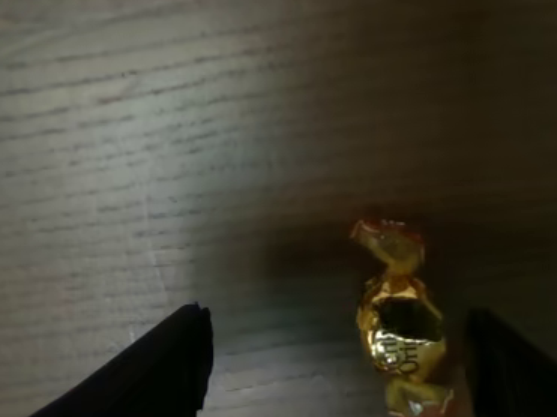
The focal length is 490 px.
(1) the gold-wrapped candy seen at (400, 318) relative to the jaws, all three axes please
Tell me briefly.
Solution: Approximately 1.3 cm right, 1.2 cm down and 0.9 cm forward.
